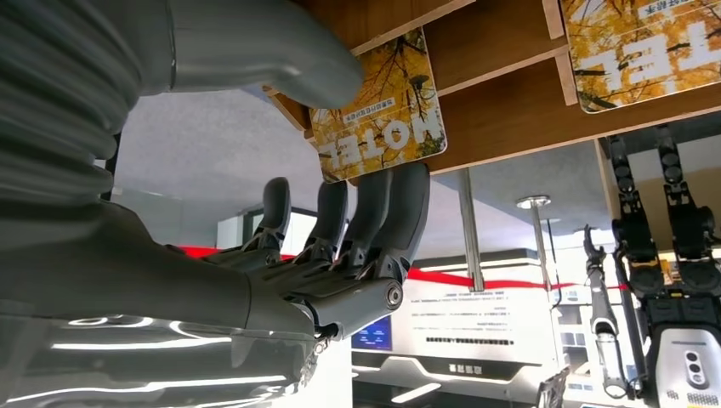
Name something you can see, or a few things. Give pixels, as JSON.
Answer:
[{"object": "card", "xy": [378, 111]}]

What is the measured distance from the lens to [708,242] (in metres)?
1.527

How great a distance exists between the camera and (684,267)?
1.532 metres
